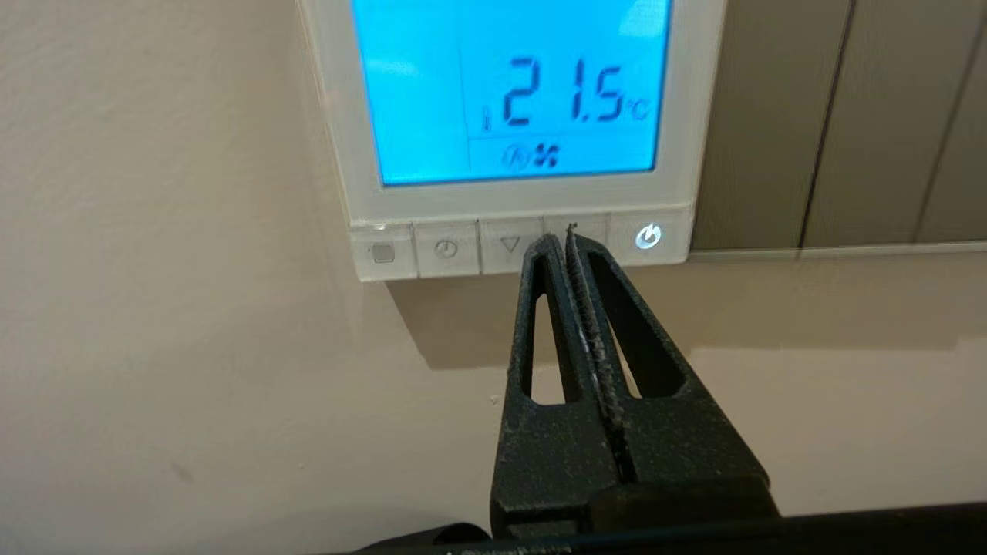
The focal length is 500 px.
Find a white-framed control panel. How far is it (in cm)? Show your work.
Pixel: (698, 116)
Opposite edges: (331, 141), (705, 141)
Apparent span = 705 - 331 = 374 px
Physical span ≈ 8.2 cm
Distance from the camera = focal length · physical span / apparent span = 500 · 8.2 / 374 = 11.0 cm
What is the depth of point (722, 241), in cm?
12.3
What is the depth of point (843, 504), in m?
0.198
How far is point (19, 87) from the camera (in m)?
0.118
